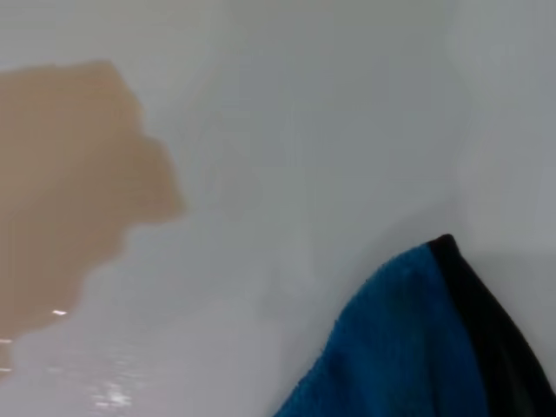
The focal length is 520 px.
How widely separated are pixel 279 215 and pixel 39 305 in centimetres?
11.4

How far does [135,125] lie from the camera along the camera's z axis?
0.817 ft

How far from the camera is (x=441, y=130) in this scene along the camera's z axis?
9.33 inches

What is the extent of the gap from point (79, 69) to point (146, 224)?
0.082 meters

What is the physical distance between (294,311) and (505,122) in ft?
0.417

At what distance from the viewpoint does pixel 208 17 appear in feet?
0.810

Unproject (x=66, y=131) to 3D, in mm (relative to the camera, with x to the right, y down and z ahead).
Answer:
(-103, -37, 250)

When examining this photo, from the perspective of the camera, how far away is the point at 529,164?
0.780 feet

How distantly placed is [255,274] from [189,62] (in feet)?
0.336

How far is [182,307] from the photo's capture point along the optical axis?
0.235 m

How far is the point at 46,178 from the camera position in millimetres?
247

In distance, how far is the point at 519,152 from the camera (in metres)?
0.238

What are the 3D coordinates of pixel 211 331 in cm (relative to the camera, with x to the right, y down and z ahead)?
(-3.2, 5.4, 23.3)

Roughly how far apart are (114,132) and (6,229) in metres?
0.066

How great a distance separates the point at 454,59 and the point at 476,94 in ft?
0.062

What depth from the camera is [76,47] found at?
0.252 meters

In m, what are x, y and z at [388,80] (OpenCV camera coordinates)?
(0.048, -0.059, 0.241)

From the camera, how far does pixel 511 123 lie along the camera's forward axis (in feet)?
0.782
